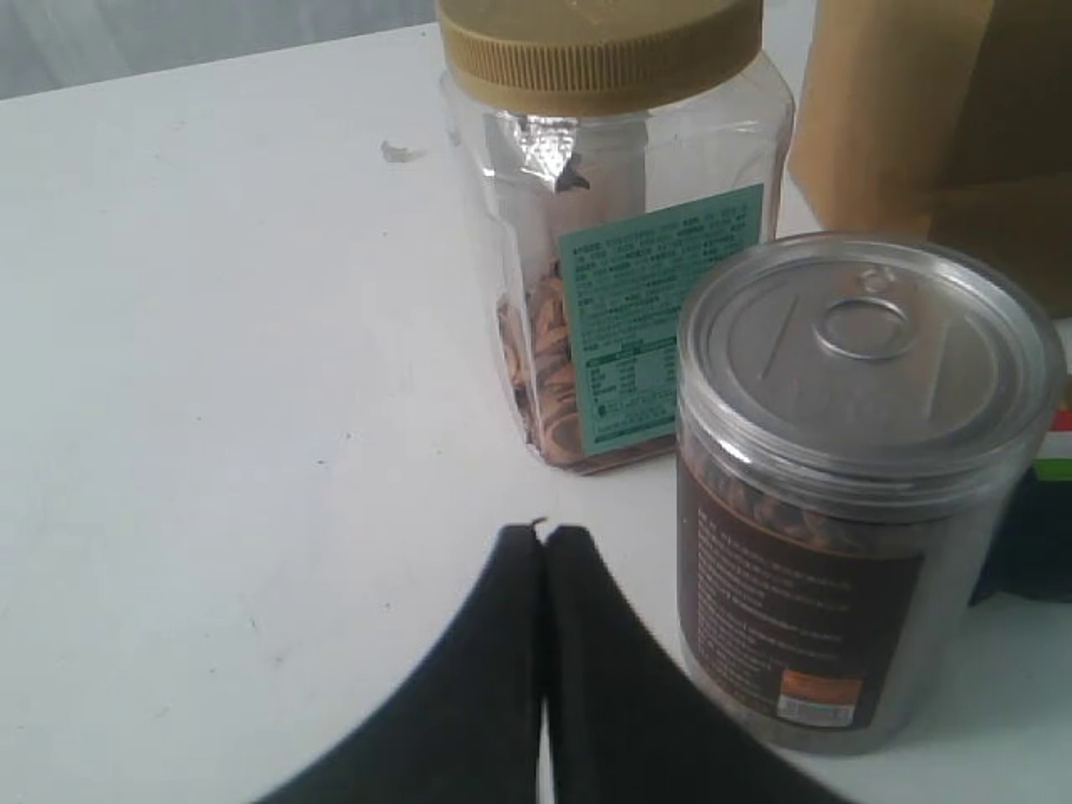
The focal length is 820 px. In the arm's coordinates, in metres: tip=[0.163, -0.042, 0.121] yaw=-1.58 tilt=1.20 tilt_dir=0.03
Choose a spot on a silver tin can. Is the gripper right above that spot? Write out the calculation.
Silver tin can: at (861, 486)
Where the gripper would land: below the picture
Error right in the picture ≈ 0.058 m
Error up in the picture ≈ 0.032 m
Picture right, in the arm's axes = (cos(yaw), sin(yaw)) = (cos(-1.58), sin(-1.58)) = (-0.009, -1.000)
Picture up, in the arm's axes = (-sin(yaw), cos(yaw)) = (1.000, -0.009)
Move = error right * picture right + error up * picture up = 0.058 * (-0.009, -1.000) + 0.032 * (1.000, -0.009) = (0.031, -0.058) m
Goal = tip + move = (0.163, -0.042) + (0.031, -0.058) = (0.194, -0.100) m
Distance to move = sqrt(0.031^2 + (-0.058)^2) = 0.066 m
Lined up (within 0.02 m)? 0.066 >= 0.02, so no
